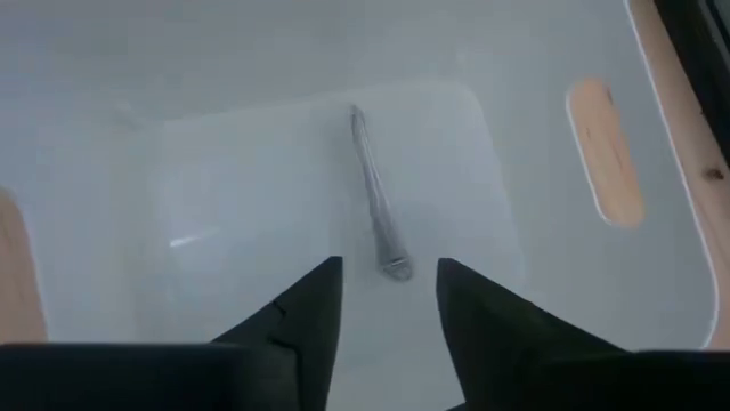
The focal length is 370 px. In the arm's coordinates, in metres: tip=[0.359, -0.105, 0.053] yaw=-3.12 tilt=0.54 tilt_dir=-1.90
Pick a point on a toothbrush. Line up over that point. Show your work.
Toothbrush: at (394, 260)
Spot straight below the gripper: (359, 268)
Error right in the picture ≈ 0.015 m
Error up in the picture ≈ 0.004 m
Picture right, in the arm's axes = (cos(yaw), sin(yaw)) = (cos(-3.12), sin(-3.12)) = (-1.000, -0.022)
Picture up, in the arm's axes = (-sin(yaw), cos(yaw)) = (0.022, -1.000)
Move = error right × picture right + error up × picture up = 0.015 × (-1.000, -0.022) + 0.004 × (0.022, -1.000) = (-0.015, -0.004) m
Target = tip + move = (0.359, -0.105) + (-0.015, -0.004) = (0.344, -0.109) m
Length of the move = √((-0.015)² + (-0.004)²) = 0.016 m
Lined up before moving (within 0.02 m)? 0.016 < 0.02, so yes
